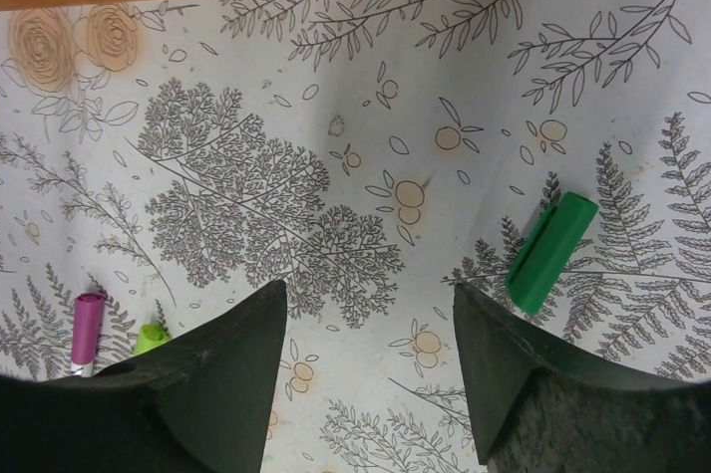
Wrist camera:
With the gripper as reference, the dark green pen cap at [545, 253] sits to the right.
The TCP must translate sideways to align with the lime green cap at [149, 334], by 11cm left.
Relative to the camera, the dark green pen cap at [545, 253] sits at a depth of 14cm.
